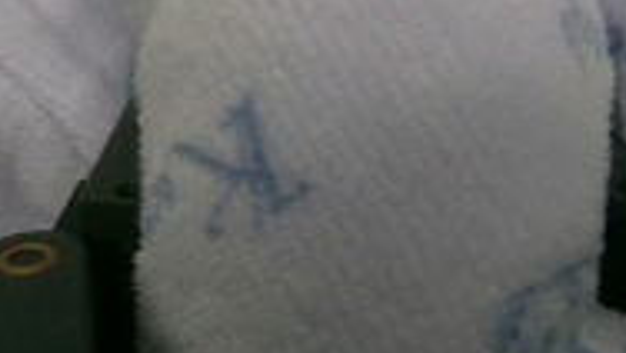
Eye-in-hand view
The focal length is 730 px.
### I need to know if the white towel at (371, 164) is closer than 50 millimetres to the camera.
No

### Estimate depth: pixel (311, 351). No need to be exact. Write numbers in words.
Sixty-seven millimetres

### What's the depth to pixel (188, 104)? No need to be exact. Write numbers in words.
Sixty-eight millimetres

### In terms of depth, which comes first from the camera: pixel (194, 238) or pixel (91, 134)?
Pixel (194, 238)

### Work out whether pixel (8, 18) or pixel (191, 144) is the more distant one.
Pixel (8, 18)

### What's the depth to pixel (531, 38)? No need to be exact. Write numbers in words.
Sixty-eight millimetres

